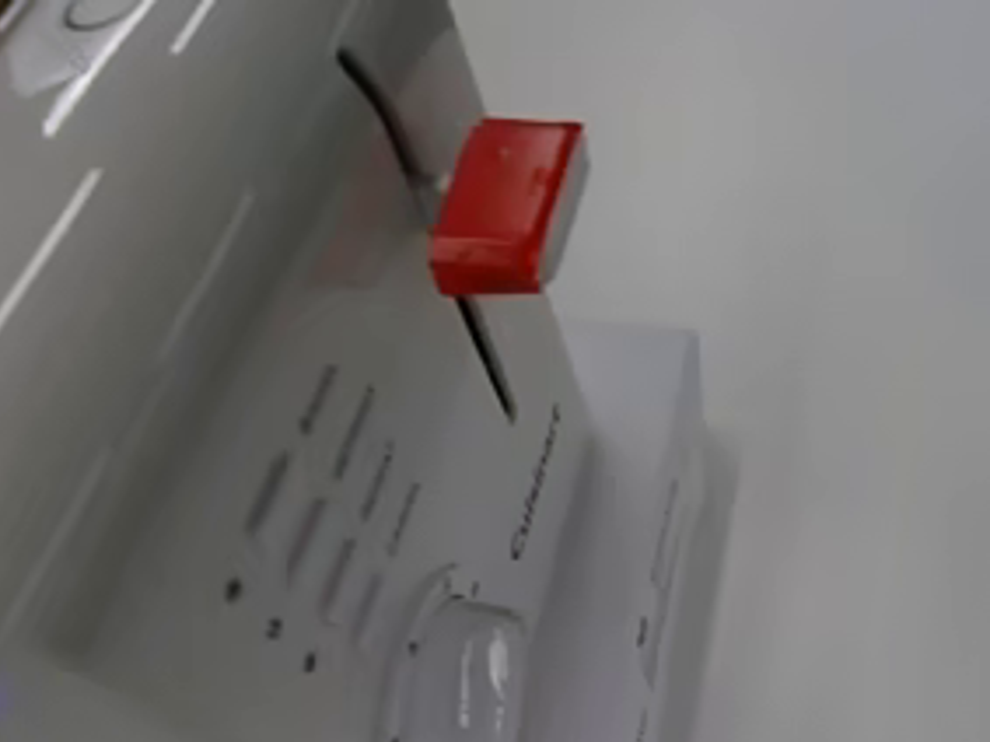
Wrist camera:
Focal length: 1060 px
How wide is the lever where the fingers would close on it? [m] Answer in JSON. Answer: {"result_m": 0.021}
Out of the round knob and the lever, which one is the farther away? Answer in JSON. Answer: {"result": "round knob"}
